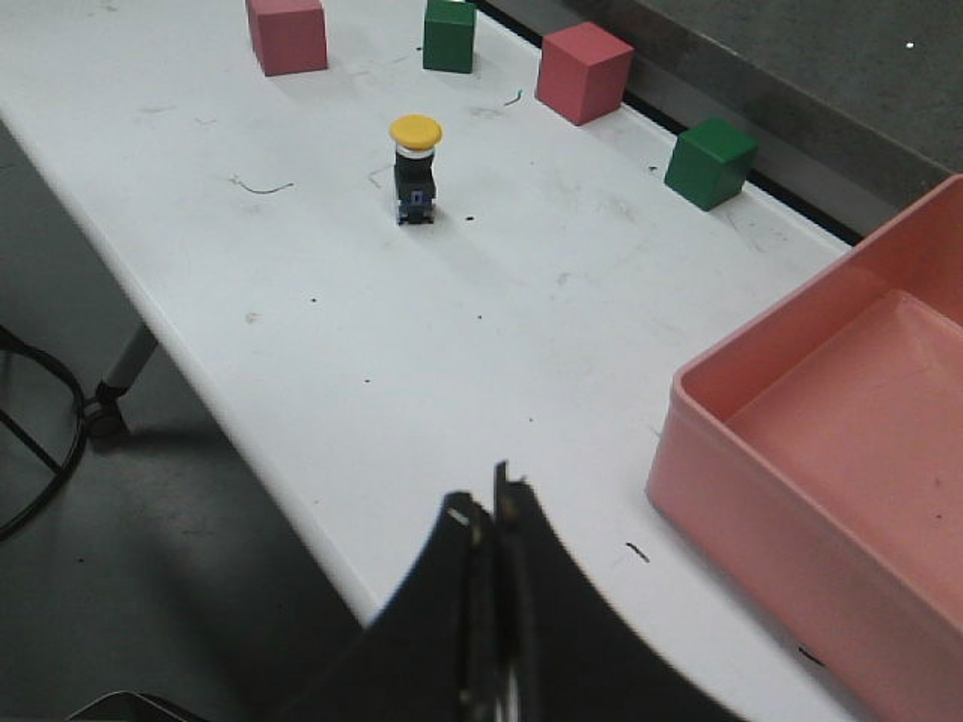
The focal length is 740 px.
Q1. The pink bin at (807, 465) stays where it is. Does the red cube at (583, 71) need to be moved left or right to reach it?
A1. right

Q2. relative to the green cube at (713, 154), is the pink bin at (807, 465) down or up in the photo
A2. down

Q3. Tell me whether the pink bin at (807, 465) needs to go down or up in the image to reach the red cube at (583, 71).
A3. up

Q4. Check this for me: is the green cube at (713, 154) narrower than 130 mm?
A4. yes

